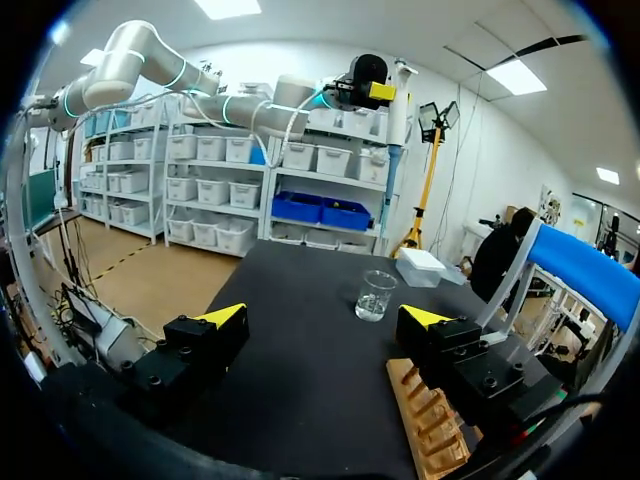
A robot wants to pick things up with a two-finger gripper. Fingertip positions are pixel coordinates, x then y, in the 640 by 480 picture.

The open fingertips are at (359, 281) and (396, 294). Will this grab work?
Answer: Yes

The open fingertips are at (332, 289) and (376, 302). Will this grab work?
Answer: No

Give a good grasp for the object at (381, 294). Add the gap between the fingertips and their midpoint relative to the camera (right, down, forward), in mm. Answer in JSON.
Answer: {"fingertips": [[355, 285], [397, 298]], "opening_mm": 83, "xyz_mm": [97, 108, 375]}

